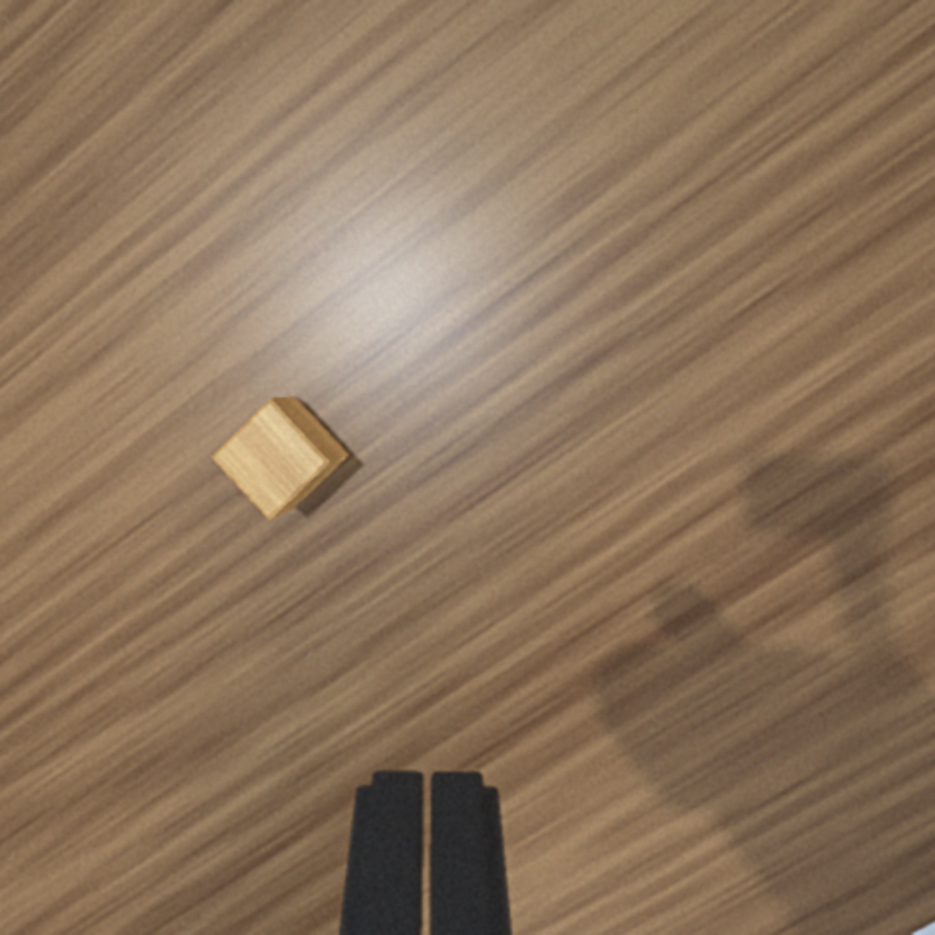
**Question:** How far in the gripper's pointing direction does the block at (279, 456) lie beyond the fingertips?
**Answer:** 8.1 inches

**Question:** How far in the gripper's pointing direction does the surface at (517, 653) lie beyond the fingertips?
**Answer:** 7.9 inches

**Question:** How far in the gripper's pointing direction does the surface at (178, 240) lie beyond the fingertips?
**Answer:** 10.4 inches

